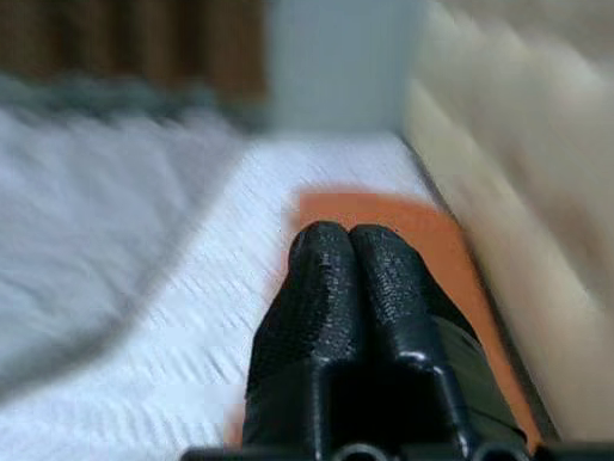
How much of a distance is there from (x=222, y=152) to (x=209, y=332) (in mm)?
501

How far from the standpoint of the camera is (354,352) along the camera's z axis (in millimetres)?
64

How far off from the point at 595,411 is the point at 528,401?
0.11 m

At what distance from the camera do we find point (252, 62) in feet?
3.22

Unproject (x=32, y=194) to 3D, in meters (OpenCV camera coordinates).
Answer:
(-0.449, -0.060, 0.794)

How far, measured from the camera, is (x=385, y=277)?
0.07 metres

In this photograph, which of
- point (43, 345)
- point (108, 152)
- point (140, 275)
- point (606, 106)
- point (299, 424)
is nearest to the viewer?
point (299, 424)

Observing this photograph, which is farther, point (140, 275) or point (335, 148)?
point (335, 148)

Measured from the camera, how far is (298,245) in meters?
0.09

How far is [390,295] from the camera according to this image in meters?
0.07

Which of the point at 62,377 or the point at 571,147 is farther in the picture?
the point at 62,377

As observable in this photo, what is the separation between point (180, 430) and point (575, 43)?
0.48 metres

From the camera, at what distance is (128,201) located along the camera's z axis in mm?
779

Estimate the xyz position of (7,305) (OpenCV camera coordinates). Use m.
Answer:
(-0.334, 0.083, 0.547)

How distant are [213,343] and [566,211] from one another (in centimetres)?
36.9

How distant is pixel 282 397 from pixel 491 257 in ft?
1.72

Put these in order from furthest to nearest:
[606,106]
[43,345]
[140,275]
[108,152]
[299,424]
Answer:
[108,152], [140,275], [43,345], [606,106], [299,424]

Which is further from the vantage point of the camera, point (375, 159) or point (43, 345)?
point (375, 159)

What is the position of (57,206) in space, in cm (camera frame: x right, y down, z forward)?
(-39.2, -3.9, 76.4)

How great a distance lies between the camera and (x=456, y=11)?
745mm

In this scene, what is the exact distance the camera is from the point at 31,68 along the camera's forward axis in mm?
955

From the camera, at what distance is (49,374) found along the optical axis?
0.48m

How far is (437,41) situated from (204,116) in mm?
542
